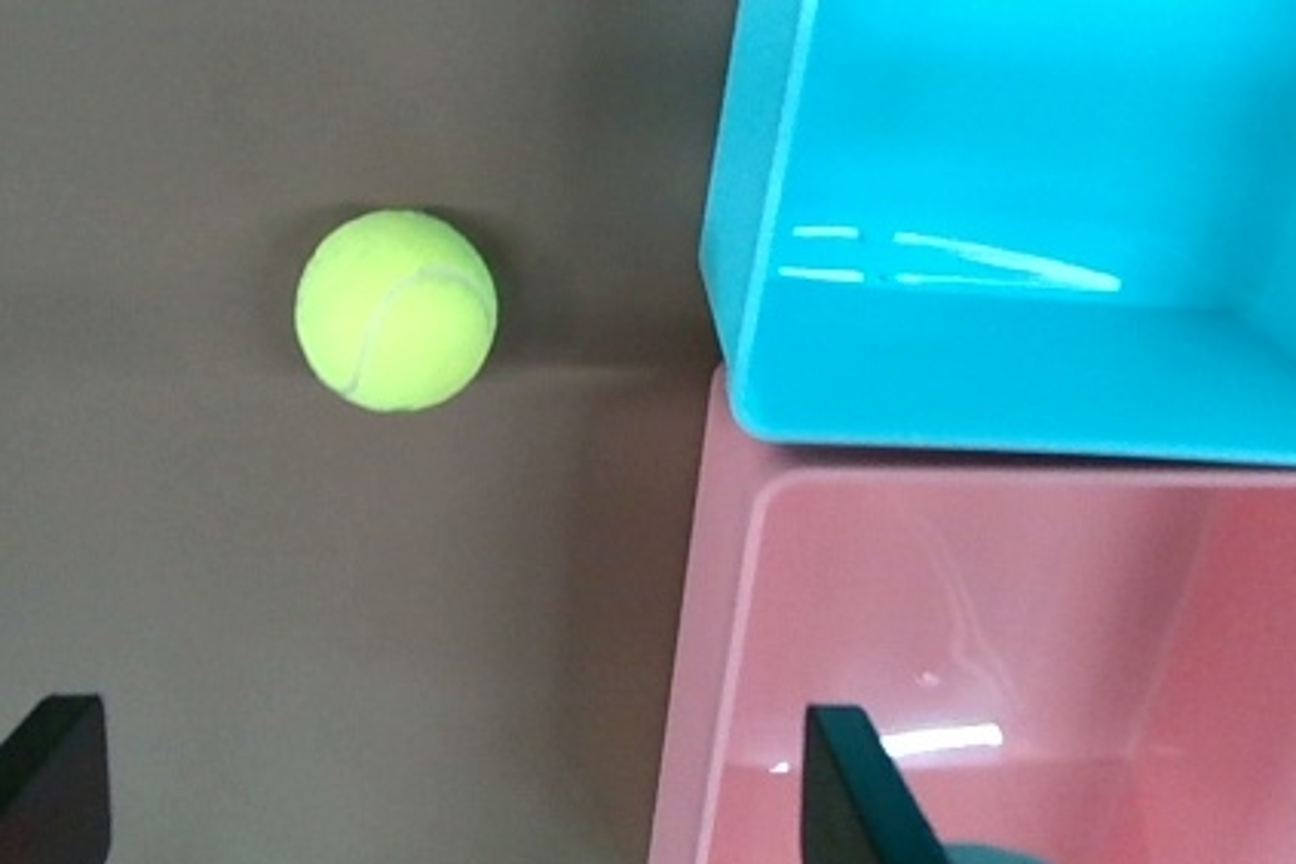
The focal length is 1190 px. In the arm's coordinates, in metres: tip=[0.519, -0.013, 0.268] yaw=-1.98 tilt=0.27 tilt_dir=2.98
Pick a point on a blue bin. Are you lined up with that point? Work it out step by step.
Blue bin: at (1119, 154)
Where the gripper would land: (450, 186)
Offset right in the image ≈ 0.241 m
Offset up in the image ≈ 0.004 m
Image right, in the arm's axes = (cos(yaw), sin(yaw)) = (cos(-1.98), sin(-1.98)) = (-0.398, -0.917)
Image up, in the arm's axes = (-sin(yaw), cos(yaw)) = (0.917, -0.398)
Move = offset right · image right + offset up · image up = 0.241 · (-0.398, -0.917) + 0.004 · (0.917, -0.398) = (-0.092, -0.223) m
New position = tip + move = (0.519, -0.013) + (-0.092, -0.223) = (0.427, -0.236) m
Length of the move = √((-0.092)² + (-0.223)²) = 0.241 m
Lined up (within 0.02 m)? 0.241 ≥ 0.02, so no
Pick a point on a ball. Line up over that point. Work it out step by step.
Ball: at (396, 292)
Where the gripper would land: (450, 186)
Offset right in the image ≈ -0.018 m
Offset up in the image ≈ -0.019 m
Image right, in the arm's axes = (cos(yaw), sin(yaw)) = (cos(-1.98), sin(-1.98)) = (-0.398, -0.917)
Image up, in the arm's axes = (-sin(yaw), cos(yaw)) = (0.917, -0.398)
Move = offset right · image right + offset up · image up = -0.018 · (-0.398, -0.917) + (-0.019) · (0.917, -0.398) = (-0.010, 0.024) m
New position = tip + move = (0.519, -0.013) + (-0.010, 0.024) = (0.509, 0.011) m
Length of the move = √((-0.010)² + 0.024²) = 0.026 m
Already lined up (within 0.02 m)? 0.026 ≥ 0.02, so no
